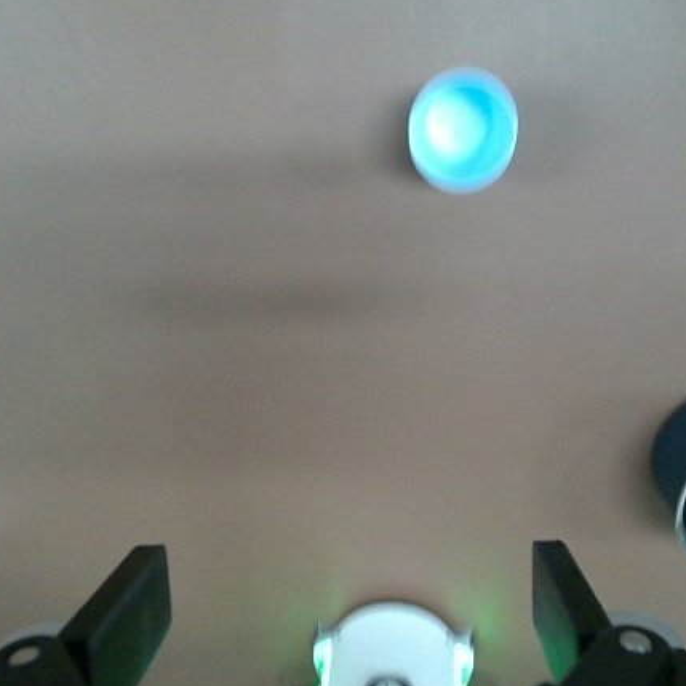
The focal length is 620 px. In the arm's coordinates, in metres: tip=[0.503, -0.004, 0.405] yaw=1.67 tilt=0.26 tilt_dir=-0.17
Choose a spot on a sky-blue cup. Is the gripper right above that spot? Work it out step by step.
Sky-blue cup: at (462, 122)
Going straight down, the gripper lands at: (408, 227)
Offset right in the image ≈ 0.045 m
Offset up in the image ≈ 0.089 m
Image right, in the arm's axes = (cos(yaw), sin(yaw)) = (cos(1.67), sin(1.67)) = (-0.099, 0.995)
Image up, in the arm's axes = (-sin(yaw), cos(yaw)) = (-0.995, -0.099)
Move = offset right * image right + offset up * image up = 0.045 * (-0.099, 0.995) + 0.089 * (-0.995, -0.099) = (-0.093, 0.036) m
New position = tip + move = (0.503, -0.004) + (-0.093, 0.036) = (0.410, 0.032) m
Distance to move = sqrt((-0.093)^2 + 0.036^2) = 0.100 m
Lined up (within 0.02 m)? 0.100 >= 0.02, so no
